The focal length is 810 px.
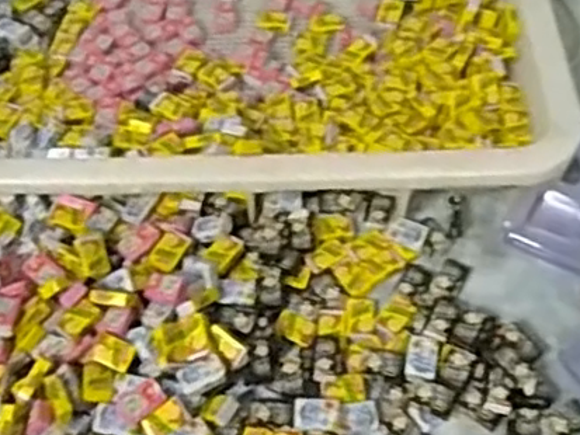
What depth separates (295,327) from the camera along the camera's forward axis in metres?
0.523

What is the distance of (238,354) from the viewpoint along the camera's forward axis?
498 millimetres

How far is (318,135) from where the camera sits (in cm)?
56.4

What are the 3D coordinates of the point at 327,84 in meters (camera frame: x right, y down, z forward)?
(0.027, -0.099, 0.595)

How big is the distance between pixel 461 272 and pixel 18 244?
297 mm

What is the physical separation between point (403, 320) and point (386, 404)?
57 mm

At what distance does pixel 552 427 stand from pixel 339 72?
0.281 meters

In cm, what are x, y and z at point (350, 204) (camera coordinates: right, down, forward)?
(4.1, -1.0, 57.2)

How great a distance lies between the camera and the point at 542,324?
1.737 feet

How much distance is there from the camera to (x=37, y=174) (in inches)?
21.08

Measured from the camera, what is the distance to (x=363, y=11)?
0.656m

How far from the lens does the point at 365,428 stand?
0.490 metres

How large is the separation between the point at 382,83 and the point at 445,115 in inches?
2.07

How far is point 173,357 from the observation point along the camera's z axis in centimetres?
49.3

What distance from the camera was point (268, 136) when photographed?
0.568 m

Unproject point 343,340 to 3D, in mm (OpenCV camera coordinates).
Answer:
(32, 76, 518)

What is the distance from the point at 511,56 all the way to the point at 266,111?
18.3 centimetres

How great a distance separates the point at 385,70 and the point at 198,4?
0.176 metres
